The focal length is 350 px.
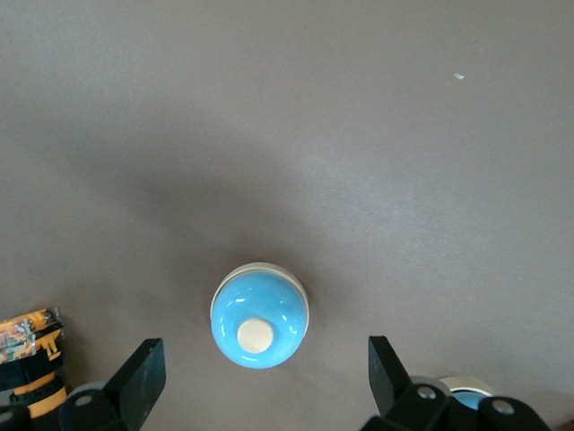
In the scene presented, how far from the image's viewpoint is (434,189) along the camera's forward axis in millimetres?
225

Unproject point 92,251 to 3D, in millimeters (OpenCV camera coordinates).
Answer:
(-131, 23, 230)

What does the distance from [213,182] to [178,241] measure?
0.045 meters

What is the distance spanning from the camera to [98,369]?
0.775ft

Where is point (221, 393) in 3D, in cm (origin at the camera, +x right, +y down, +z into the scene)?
(-4.7, 12.2, 23.7)

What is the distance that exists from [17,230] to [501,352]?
336 millimetres

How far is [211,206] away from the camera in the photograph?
0.746ft

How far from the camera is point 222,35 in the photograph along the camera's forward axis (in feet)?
0.719

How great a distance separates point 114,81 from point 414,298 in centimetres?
24.3

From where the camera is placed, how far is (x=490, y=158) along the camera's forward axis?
0.223 meters

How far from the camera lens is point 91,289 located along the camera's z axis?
0.232 meters

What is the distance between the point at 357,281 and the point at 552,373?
14.8cm

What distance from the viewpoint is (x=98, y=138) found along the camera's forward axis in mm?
225

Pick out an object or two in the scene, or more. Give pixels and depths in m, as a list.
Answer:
- blue bell (260, 313): 0.196 m

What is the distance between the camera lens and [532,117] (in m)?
0.220
